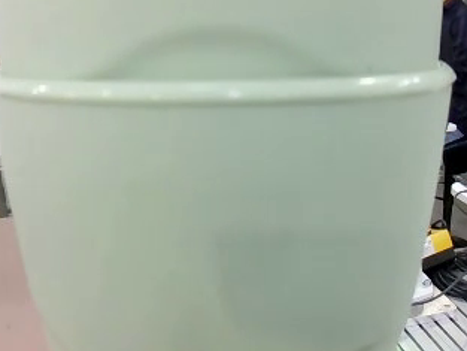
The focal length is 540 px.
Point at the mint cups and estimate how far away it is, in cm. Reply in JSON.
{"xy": [214, 194], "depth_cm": 6.3}
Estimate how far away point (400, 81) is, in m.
0.061
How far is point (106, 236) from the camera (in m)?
0.069
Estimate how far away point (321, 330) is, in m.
0.072
